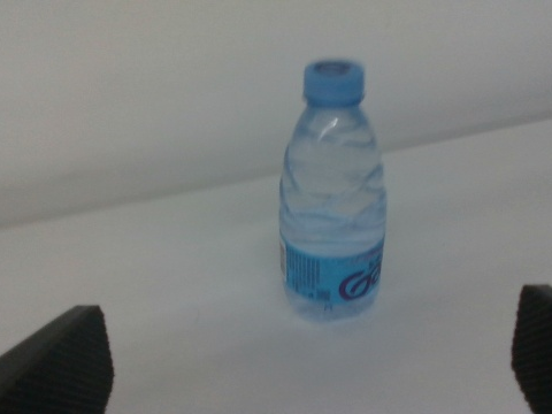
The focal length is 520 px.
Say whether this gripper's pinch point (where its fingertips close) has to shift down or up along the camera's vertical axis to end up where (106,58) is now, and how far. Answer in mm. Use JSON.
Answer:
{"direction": "up", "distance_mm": 155}

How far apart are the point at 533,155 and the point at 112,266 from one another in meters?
0.406

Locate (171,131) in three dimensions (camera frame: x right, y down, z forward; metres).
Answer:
(-0.099, -0.072, 0.500)

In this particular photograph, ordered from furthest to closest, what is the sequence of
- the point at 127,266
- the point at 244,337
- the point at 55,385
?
1. the point at 127,266
2. the point at 244,337
3. the point at 55,385

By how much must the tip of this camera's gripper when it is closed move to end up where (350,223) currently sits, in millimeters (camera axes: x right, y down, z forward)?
(36, -19, 186)

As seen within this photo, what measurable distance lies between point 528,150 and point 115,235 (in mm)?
404

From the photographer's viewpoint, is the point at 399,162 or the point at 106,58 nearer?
the point at 106,58

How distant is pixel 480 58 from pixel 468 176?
0.156m

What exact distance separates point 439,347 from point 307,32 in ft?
1.019

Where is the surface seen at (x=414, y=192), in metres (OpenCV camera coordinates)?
(0.127, -0.013, 0.475)

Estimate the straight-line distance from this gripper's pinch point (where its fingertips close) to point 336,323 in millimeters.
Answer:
232

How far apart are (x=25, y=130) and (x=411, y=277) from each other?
341 mm

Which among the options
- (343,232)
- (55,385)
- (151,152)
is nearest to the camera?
(55,385)

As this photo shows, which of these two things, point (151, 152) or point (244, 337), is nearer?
point (244, 337)

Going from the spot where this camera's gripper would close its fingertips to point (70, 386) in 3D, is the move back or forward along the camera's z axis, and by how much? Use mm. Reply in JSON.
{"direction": "back", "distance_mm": 36}

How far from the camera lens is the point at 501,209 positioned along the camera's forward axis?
0.441m

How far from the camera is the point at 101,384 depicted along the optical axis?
92 mm

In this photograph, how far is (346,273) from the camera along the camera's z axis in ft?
1.044

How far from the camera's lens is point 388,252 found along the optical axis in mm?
406

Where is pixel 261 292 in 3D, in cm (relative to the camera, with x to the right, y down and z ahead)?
(-1.0, 6.1, 37.2)

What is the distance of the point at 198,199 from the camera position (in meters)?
0.476

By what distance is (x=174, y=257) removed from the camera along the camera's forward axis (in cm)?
41.0

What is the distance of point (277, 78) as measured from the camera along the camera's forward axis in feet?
1.659

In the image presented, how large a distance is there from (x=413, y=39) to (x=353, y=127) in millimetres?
286

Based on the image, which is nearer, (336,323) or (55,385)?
(55,385)

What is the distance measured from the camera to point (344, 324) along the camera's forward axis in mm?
342

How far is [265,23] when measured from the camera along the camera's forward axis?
473 mm
